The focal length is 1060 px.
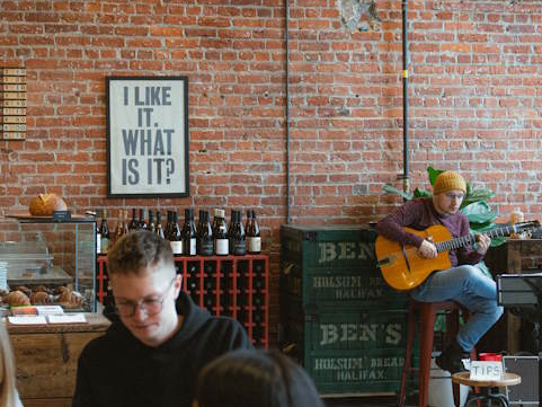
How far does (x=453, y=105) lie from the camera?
26.7 feet

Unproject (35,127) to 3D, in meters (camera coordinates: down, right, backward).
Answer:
(-0.54, -1.67, -7.53)

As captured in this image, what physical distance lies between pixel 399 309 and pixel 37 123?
2874 millimetres

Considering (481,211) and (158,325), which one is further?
(481,211)

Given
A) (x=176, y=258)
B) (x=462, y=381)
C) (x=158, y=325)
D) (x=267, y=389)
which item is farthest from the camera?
(x=176, y=258)

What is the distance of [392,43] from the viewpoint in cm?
805

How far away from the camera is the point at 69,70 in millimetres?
7578

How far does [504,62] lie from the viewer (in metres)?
8.21

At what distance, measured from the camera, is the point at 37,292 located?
5595mm

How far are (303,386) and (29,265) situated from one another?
552 cm

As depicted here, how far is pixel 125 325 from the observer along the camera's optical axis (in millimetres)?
2989

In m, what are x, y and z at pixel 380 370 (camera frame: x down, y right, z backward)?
(1.17, 0.77, -7.52)

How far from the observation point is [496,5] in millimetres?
8202

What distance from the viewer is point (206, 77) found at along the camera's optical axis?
25.6ft

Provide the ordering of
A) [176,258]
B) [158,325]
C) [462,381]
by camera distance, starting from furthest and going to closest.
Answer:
[176,258] → [462,381] → [158,325]

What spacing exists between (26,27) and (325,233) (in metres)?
2.56

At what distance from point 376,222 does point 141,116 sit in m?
1.85

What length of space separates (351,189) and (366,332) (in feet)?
3.71

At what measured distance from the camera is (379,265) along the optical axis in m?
7.34

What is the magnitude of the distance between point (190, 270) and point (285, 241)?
31.1 inches

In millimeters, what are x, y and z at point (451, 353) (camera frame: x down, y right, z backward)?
(1011, 1219, -7228)

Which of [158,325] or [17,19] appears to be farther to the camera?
[17,19]
